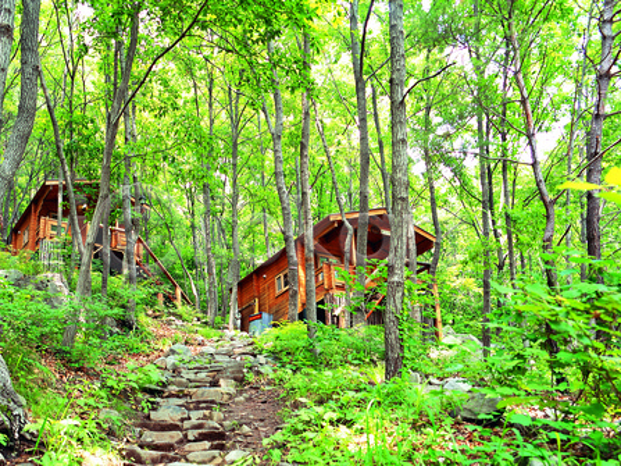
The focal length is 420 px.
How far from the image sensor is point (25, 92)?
5.26 metres

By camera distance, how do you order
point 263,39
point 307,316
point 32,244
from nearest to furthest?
point 263,39
point 307,316
point 32,244

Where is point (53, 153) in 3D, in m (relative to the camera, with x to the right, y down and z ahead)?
(-11.85, -3.66, 18.44)

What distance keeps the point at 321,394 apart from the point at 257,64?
5.61m

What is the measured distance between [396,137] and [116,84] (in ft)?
20.4

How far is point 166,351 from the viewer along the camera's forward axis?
34.1ft

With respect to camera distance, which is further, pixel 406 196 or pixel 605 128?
pixel 605 128

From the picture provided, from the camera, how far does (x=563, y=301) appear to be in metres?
2.21

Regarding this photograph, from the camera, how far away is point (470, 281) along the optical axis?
1823cm

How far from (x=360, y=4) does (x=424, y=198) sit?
26.3 feet

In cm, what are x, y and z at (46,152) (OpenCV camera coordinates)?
(-1494, -457, 2259)

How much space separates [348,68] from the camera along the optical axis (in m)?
16.2

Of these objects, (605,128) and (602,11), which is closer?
(602,11)

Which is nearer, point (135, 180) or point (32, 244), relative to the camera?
point (135, 180)

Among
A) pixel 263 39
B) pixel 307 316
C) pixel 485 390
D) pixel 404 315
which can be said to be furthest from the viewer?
pixel 307 316

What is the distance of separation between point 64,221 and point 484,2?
1844 centimetres

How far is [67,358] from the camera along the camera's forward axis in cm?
642

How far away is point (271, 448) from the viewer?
184 inches

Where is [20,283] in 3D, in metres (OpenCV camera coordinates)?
(-7.55, 1.30, 10.32)

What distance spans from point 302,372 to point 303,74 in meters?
5.37

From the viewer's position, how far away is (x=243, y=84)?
8470 millimetres

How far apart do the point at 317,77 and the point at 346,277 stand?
34.2 ft

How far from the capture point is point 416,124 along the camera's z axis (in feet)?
42.7
